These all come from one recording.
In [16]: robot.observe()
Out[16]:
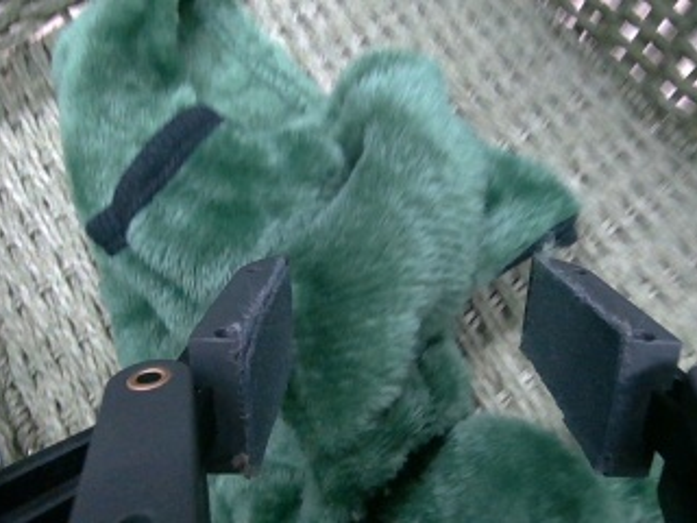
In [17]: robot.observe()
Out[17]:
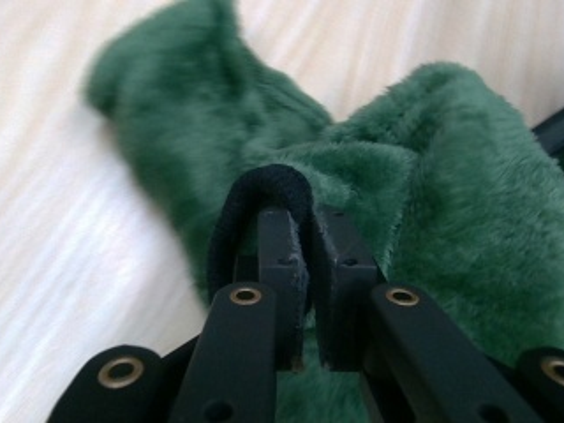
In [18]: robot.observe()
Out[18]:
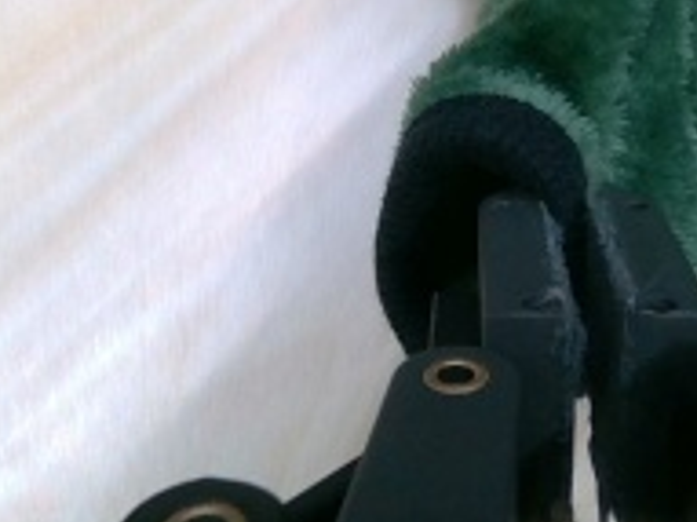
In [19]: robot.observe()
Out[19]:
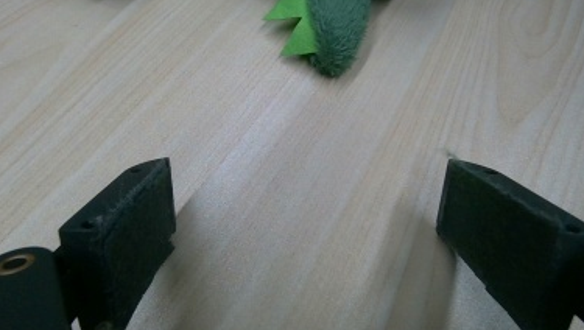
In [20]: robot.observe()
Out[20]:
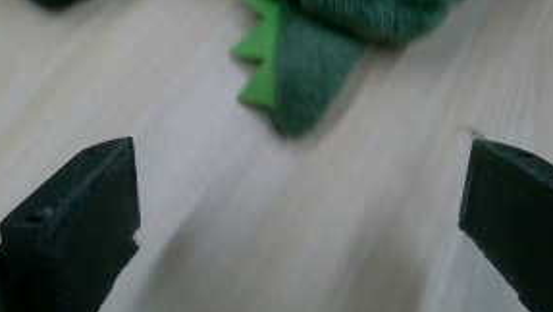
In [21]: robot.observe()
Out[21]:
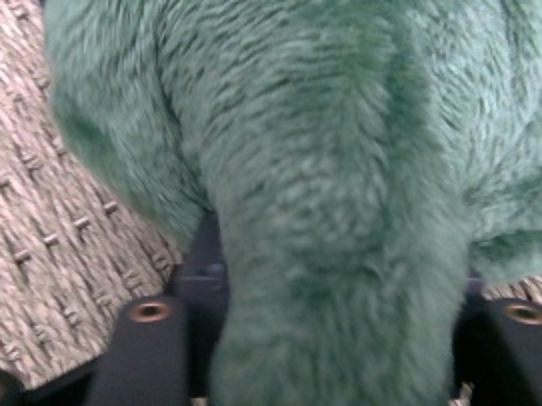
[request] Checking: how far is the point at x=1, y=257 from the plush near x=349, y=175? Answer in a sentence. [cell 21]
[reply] It's about 4.9 inches.
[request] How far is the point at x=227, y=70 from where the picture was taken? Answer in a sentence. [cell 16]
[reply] It's roughly 7.6 inches from the lens.
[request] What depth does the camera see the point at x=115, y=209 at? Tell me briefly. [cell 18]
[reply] Somewhere near 6.3 inches.
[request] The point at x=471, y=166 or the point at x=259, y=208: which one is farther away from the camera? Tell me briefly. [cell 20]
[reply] The point at x=259, y=208, I'd say.
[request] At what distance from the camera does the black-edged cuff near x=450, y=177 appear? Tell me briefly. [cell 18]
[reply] About 3.8 inches from the camera.
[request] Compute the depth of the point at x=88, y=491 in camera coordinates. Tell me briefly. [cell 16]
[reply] Roughly 2.0 inches from the viewpoint.
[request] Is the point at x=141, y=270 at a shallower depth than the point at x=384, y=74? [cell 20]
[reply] Yes.
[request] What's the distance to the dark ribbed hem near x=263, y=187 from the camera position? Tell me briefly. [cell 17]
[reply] Roughly 4.1 inches.
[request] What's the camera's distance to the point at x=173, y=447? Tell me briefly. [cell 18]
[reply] Maybe 5.8 inches.
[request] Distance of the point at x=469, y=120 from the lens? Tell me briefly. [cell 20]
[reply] About 5.4 inches.
